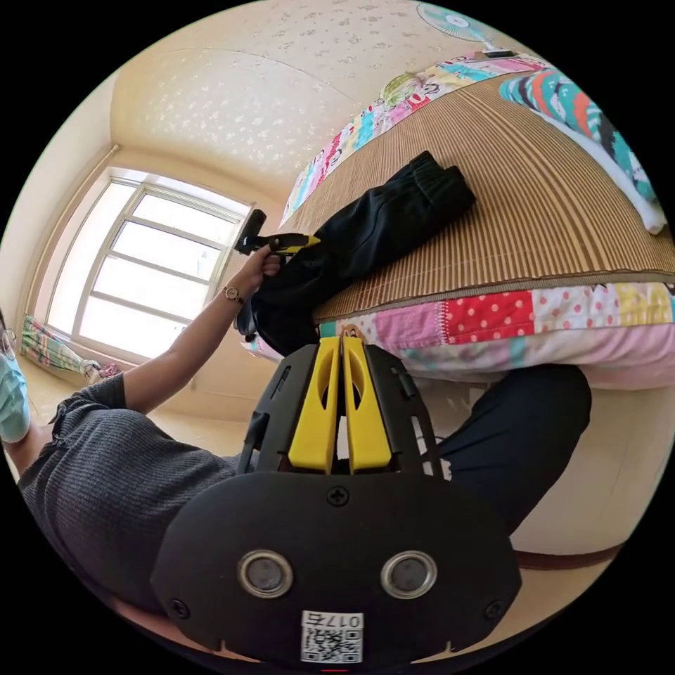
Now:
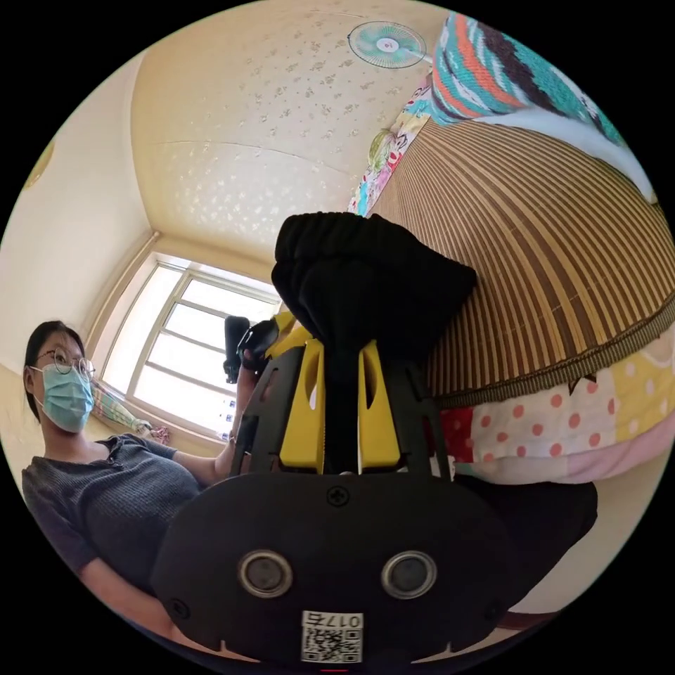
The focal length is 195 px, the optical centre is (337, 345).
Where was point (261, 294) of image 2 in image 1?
[218, 210]
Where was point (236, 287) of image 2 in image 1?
[194, 202]
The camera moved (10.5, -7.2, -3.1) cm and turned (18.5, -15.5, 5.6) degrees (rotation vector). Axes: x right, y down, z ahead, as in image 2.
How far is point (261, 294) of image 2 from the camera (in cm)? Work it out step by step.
Match in image 1: (218, 210)
Lens distortion: too large to triangulate
Depth by eye ≈ 208.6 cm
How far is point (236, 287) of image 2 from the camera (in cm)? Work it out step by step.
Match in image 1: (194, 202)
Lens distortion: too large to triangulate
Depth by eye ≈ 202.0 cm
